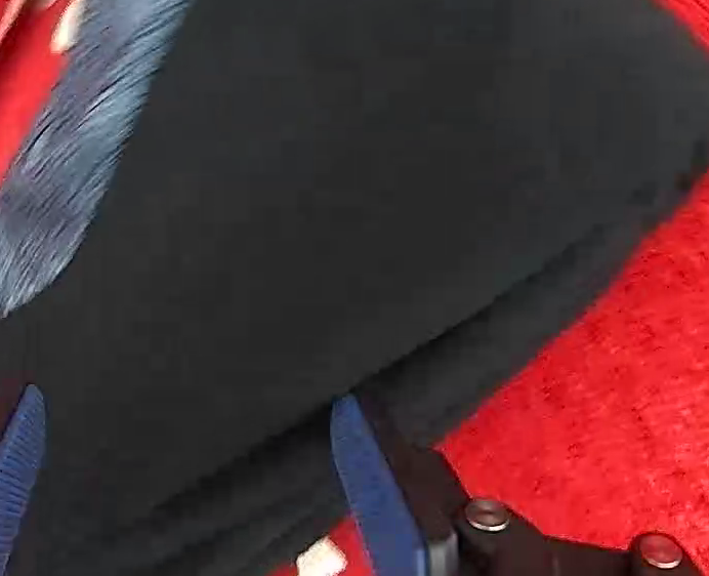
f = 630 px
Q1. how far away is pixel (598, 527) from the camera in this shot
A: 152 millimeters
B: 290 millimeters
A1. A

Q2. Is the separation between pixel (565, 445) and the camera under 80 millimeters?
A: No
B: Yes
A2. A

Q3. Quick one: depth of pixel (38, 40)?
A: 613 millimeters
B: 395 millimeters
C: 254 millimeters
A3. C

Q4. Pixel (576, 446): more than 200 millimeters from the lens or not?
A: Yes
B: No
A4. B

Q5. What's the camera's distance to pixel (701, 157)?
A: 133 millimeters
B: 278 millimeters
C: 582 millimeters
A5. A

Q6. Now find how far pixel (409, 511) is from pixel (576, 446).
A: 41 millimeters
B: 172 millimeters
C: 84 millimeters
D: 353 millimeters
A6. C

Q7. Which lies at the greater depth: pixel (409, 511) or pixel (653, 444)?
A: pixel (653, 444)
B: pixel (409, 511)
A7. A

